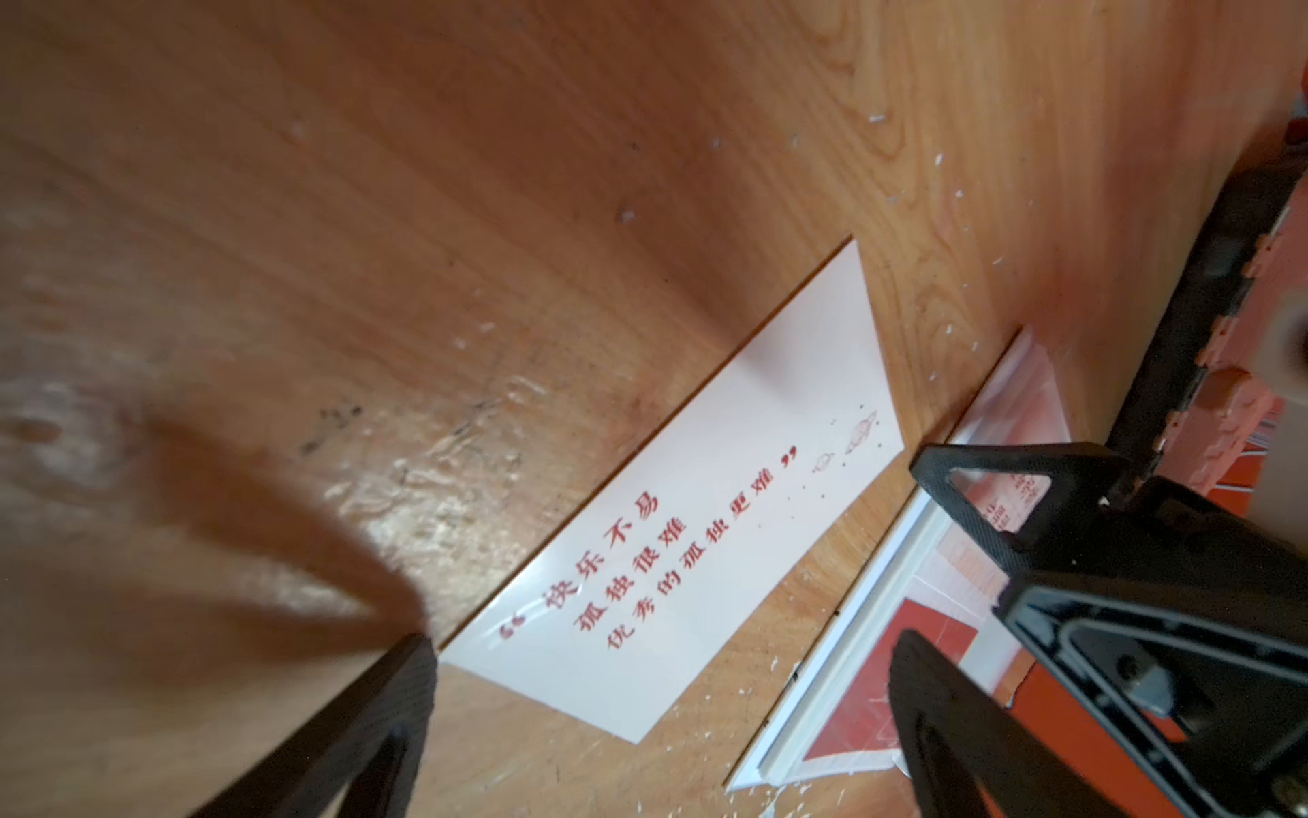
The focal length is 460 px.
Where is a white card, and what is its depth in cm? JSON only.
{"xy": [642, 586], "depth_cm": 13.0}
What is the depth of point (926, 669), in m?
0.083
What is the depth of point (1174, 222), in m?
0.270
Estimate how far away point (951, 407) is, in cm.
19.4
